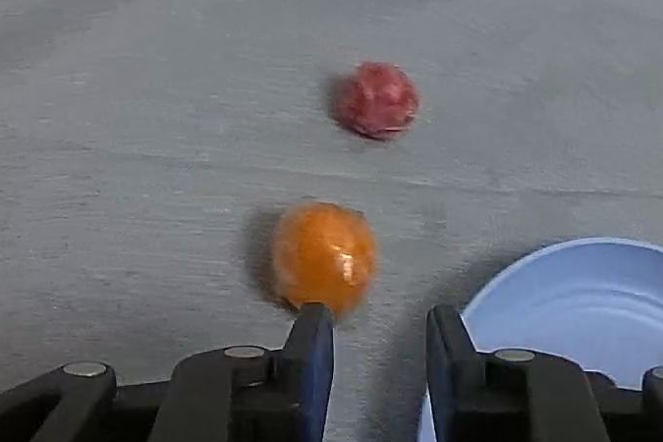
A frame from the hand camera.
Query: Is the right half of the image free of the part of the blue plate @ [611, 304]?
Result: no
Query: If you slide a sheet of paper up over the printed photo from its bottom edge, which of the red fruit @ [376, 105] or the orange fruit @ [321, 251] gets hidden first?
Result: the orange fruit
Query: Tearing strips off a print of this image starting at its bottom, which of the orange fruit @ [321, 251] or the red fruit @ [376, 105] is torn away first?
Result: the orange fruit
